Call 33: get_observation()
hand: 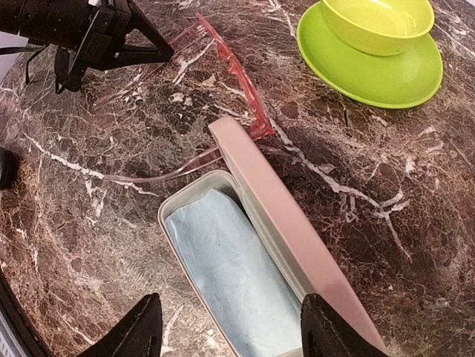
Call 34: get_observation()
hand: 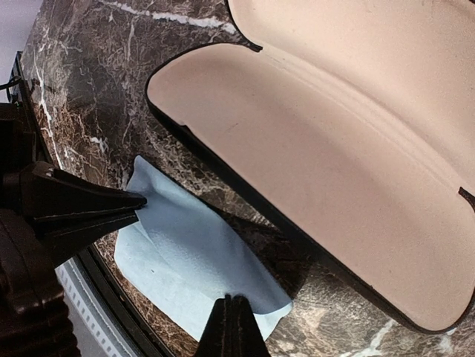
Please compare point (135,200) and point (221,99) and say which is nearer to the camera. point (221,99)
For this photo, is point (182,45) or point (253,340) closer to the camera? point (253,340)
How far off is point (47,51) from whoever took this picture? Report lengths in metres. 0.262 meters
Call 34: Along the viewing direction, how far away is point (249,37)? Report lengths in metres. 0.113 meters
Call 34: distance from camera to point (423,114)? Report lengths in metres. 0.075 meters
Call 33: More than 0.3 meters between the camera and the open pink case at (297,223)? no
